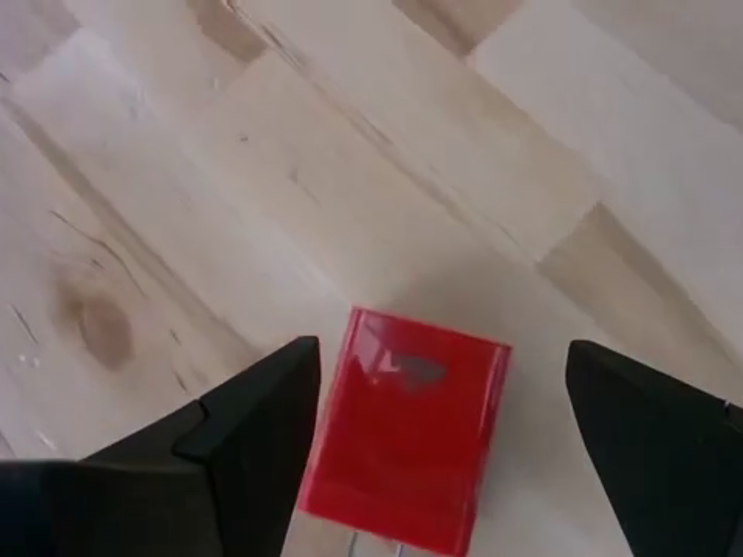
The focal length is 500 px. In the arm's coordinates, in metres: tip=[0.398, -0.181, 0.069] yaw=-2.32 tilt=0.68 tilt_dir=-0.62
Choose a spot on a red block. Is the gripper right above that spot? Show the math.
Red block: at (404, 427)
Going straight down, the gripper lands at: (447, 382)
Error right in the image ≈ -0.012 m
Error up in the image ≈ -0.011 m
Image right, in the arm's axes = (cos(yaw), sin(yaw)) = (cos(-2.32), sin(-2.32)) = (-0.681, -0.732)
Image up, in the arm's axes = (-sin(yaw), cos(yaw)) = (0.732, -0.681)
Move = error right × image right + error up × image up = -0.012 × (-0.681, -0.732) + (-0.011) × (0.732, -0.681) = (0.000, 0.016) m
Target = tip + move = (0.398, -0.181) + (0.000, 0.016) = (0.398, -0.165) m
Distance to move = √(0.000² + 0.016²) = 0.016 m
Lined up (within 0.02 m)? 0.016 < 0.02, so yes
